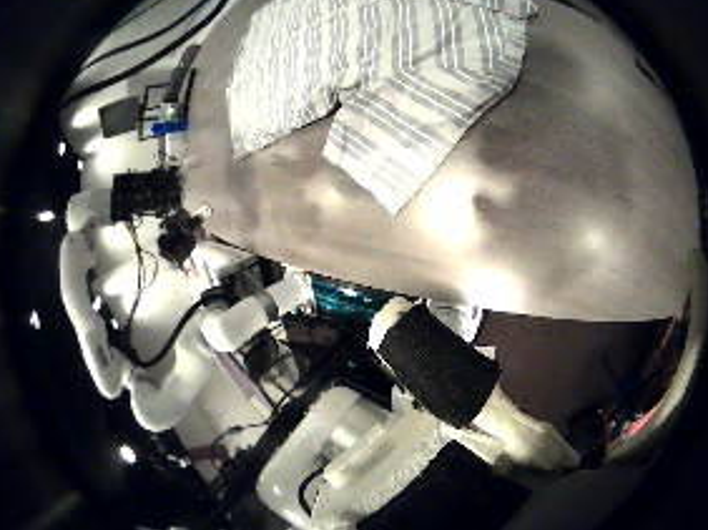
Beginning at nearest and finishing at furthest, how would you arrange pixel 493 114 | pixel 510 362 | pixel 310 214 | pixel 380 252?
pixel 493 114 < pixel 380 252 < pixel 310 214 < pixel 510 362

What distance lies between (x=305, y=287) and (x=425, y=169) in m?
0.479

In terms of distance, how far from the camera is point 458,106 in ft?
0.526

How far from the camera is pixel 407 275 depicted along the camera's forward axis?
0.962 feet

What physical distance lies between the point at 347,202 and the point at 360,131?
11.2 centimetres

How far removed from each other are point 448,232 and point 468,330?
0.222 m

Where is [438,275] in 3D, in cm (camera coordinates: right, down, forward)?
(12.5, 1.5, 26.5)

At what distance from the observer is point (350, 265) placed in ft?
1.160

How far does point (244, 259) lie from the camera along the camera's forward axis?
1.801 meters

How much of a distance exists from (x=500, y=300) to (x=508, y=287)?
0.074ft

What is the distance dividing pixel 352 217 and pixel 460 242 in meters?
0.174

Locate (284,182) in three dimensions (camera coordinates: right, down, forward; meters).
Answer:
(-0.148, -0.175, 0.371)

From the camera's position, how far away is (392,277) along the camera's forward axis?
0.311 meters

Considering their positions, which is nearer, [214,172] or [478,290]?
[478,290]

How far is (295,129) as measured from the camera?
0.309 m

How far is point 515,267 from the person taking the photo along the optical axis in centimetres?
19.7

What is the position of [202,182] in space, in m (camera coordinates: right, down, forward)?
(-0.693, -0.371, 0.672)

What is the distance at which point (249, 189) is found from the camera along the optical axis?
45.7 centimetres

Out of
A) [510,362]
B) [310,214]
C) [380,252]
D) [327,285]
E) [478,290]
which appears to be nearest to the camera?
[478,290]

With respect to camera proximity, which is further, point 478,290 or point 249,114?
point 249,114

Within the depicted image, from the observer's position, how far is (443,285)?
0.265 meters

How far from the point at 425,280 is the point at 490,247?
0.353 feet

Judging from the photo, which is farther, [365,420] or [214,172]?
[214,172]
